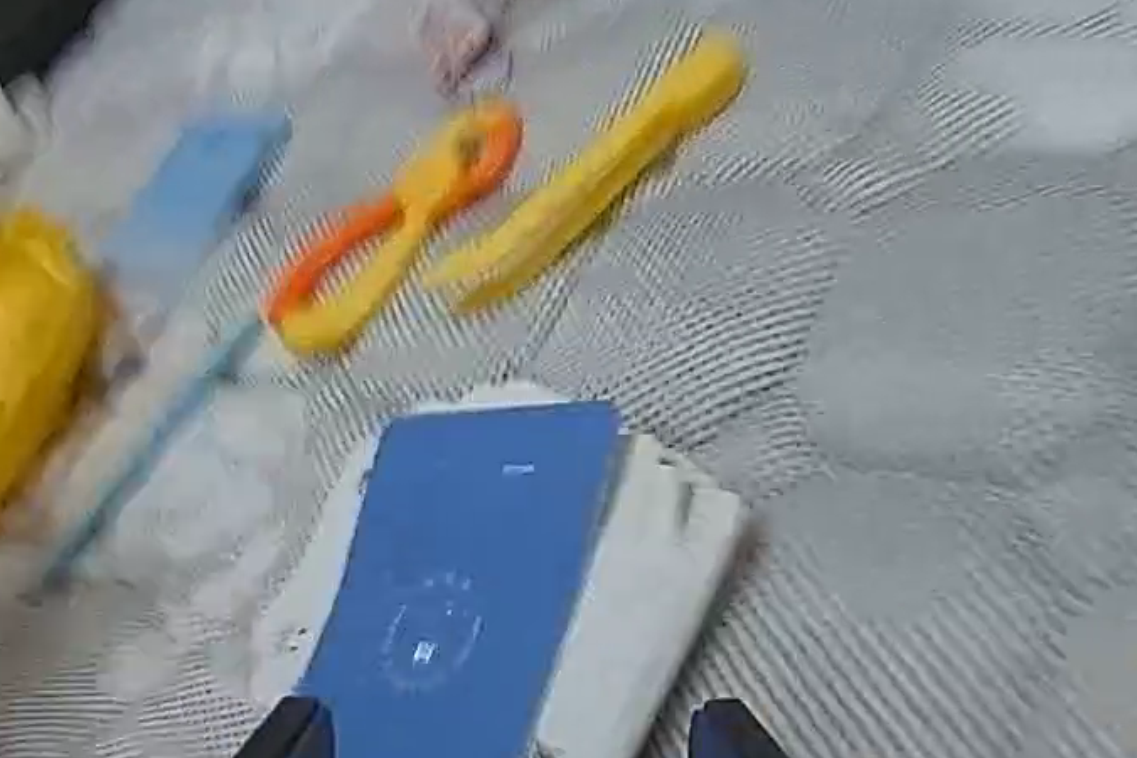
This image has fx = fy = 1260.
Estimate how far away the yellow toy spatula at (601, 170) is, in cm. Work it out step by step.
Actual size: about 9.7 cm
Endpoints: (448, 301), (742, 51)
Size in pixels = sqrt((742 - 448)^2 + (301 - 51)^2) = 386 px
Distance = focal length * actual size / size in pixels = 1260 * 9.7 / 386 = 31.7 cm
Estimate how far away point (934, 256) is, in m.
0.23
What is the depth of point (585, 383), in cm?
27.7
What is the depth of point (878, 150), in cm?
25.7
